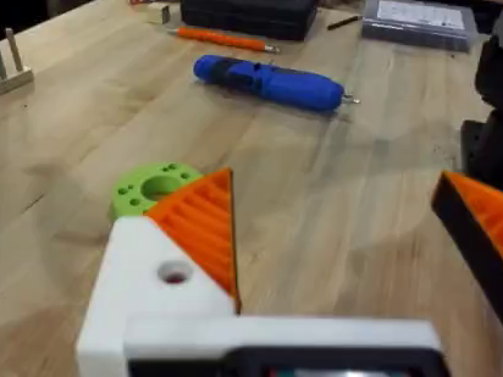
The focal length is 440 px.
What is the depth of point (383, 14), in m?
0.835
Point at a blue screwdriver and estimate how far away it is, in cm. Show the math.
Location: (265, 77)
Edge pixels: (195, 63), (351, 102)
Size in pixels = sqrt((351 - 195)^2 + (102 - 63)^2) = 161 px
Real size: about 22.0 cm
Depth = focal length * real size / size in pixels = 440 * 22.0 / 161 = 60.1 cm
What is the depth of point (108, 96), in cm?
58.3
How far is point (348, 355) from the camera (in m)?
0.103
